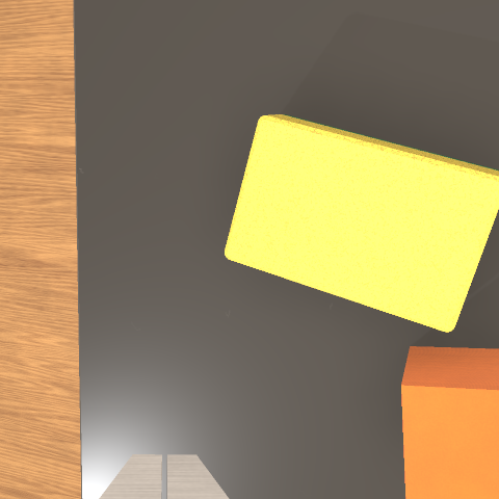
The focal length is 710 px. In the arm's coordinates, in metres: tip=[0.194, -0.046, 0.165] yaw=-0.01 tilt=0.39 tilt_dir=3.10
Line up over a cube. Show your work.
Cube: at (471, 424)
Where the gripper would land: (351, 247)
Offset right in the image: about 0.057 m
Offset up in the image: about -0.070 m
Image right, in the arm's axes = (cos(yaw), sin(yaw)) = (cos(-0.01), sin(-0.01)) = (1.000, -0.010)
Image up, in the arm's axes = (-sin(yaw), cos(yaw)) = (0.010, 1.000)
Move = offset right * image right + offset up * image up = 0.057 * (1.000, -0.010) + (-0.070) * (0.010, 1.000) = (0.056, -0.071) m
New position = tip + move = (0.194, -0.046) + (0.056, -0.071) = (0.250, -0.117) m
Length of the move = sqrt(0.056^2 + (-0.071)^2) = 0.090 m
Lined up to begin with (within 0.02 m)? 0.090 >= 0.02, so no
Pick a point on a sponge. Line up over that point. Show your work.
Sponge: at (364, 218)
Where the gripper would land: (351, 247)
Offset right in the image: about 0.005 m
Offset up in the image: about 0.014 m
Image right, in the arm's axes = (cos(yaw), sin(yaw)) = (cos(-0.01), sin(-0.01)) = (1.000, -0.010)
Image up, in the arm's axes = (-sin(yaw), cos(yaw)) = (0.010, 1.000)
Move = offset right * image right + offset up * image up = 0.005 * (1.000, -0.010) + 0.014 * (0.010, 1.000) = (0.005, 0.014) m
New position = tip + move = (0.194, -0.046) + (0.005, 0.014) = (0.199, -0.032) m
Length of the move = sqrt(0.005^2 + 0.014^2) = 0.015 m
Lined up to begin with (within 0.02 m)? 0.015 < 0.02, so yes
